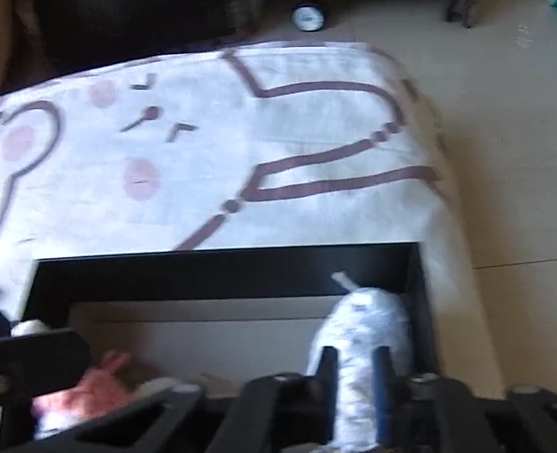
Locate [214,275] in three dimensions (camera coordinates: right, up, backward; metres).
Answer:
(-0.032, -0.024, -0.229)

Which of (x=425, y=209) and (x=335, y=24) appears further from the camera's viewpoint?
(x=335, y=24)

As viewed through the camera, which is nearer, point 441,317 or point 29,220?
point 441,317

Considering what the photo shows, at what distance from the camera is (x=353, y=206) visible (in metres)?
0.302

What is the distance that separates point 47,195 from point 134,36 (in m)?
0.458

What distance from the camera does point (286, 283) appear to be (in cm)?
23.3

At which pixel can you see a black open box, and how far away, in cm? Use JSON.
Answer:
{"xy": [224, 274], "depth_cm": 22.8}

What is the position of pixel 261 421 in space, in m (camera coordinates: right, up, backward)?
(-0.004, -0.033, -0.075)

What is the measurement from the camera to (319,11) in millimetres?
738

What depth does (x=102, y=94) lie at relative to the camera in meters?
0.423

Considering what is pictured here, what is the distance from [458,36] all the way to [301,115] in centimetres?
50.6

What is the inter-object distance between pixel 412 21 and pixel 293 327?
2.257 ft

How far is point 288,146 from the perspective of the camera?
34.5cm

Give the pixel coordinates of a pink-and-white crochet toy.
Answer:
[82,396]

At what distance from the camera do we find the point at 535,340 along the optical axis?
1.300 feet

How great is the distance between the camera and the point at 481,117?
58.4 centimetres

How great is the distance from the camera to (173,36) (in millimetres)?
723

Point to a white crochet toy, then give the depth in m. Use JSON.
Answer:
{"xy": [365, 333], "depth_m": 0.204}

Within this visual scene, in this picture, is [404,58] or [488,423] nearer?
[488,423]

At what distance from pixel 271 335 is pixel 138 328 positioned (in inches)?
3.18
